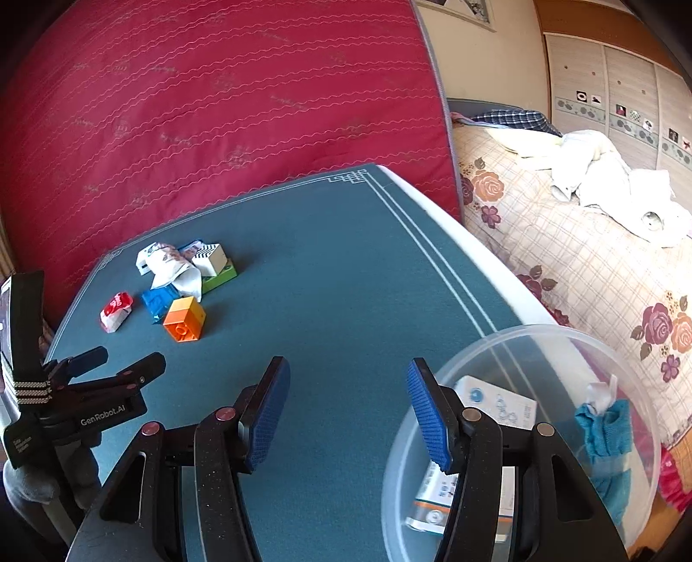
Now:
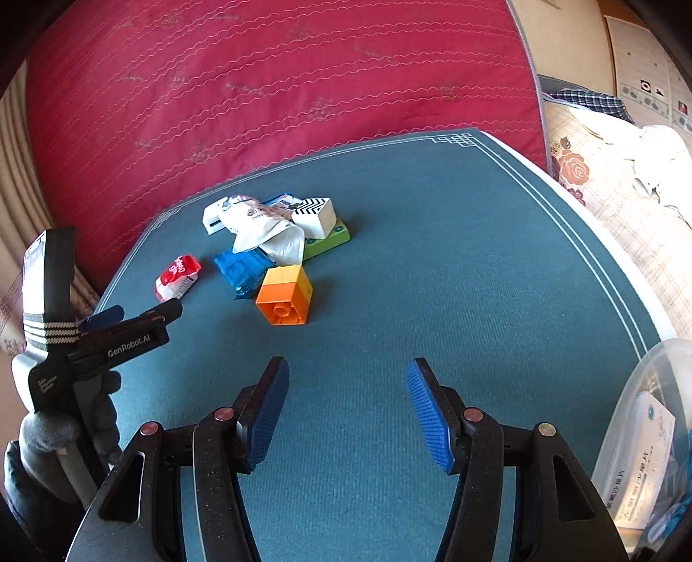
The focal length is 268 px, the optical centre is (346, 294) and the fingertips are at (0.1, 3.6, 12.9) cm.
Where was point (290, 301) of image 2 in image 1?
[184, 322]
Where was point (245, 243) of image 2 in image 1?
[159, 281]
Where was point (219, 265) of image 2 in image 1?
[145, 299]
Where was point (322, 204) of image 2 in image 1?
[213, 249]
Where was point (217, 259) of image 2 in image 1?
[144, 295]
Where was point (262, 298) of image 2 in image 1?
[167, 321]
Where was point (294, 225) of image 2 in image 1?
[193, 266]
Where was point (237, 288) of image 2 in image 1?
[155, 316]
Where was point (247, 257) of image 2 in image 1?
[163, 292]
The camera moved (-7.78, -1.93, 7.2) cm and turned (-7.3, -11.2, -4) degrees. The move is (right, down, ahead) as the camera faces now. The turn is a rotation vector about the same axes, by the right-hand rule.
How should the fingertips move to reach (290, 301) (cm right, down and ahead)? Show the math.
Same point in image 1: (184, 322)
Lens distortion: too large to triangulate
Depth by eye ≈ 20.1 cm
Right of the camera = (x - centre x) · depth / focal length = (290 - 346) · 20.1 / 268 = -4.2 cm
Down from the camera = (y - centre y) · depth / focal length = (301 - 294) · 20.1 / 268 = 0.5 cm
From the fingertips = (right, down, depth) - fingertips = (-4.2, 0.5, 20.1) - (0.1, 3.6, 12.9) = (-4.3, -3.1, 7.2) cm
Is that point where the fingertips would close? no
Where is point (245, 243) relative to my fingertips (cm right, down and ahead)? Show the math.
Same point in image 1: (159, 281)
Lens distortion: too large to triangulate
Depth by eye ≈ 24.2 cm
Right of the camera ≈ -9.7 cm
Down from the camera ≈ -4.9 cm
From the fingertips = (right, down, depth) - fingertips = (-9.7, -4.9, 24.2) - (0.1, 3.6, 12.9) = (-9.8, -8.5, 11.3) cm
Is that point where the fingertips would close? no
